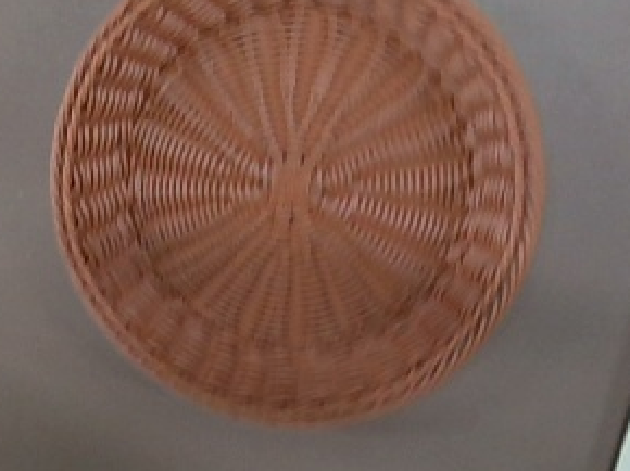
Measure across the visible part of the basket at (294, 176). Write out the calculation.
Physical size ≈ 29.2 cm
Edges: (48, 177), (544, 177)
Apparent size = 544 − 48 = 496 px
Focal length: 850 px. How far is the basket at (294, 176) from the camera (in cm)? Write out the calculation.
Depth = focal length × physical size / apparent size = 850 × 29.2 / 496 = 50.0 cm
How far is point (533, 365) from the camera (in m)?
0.557
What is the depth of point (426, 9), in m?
0.464
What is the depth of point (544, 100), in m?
0.513
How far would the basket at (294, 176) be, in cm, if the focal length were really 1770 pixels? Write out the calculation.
Depth = focal length × physical size / apparent size = 1770 × 29.2 / 496 = 104.2 cm
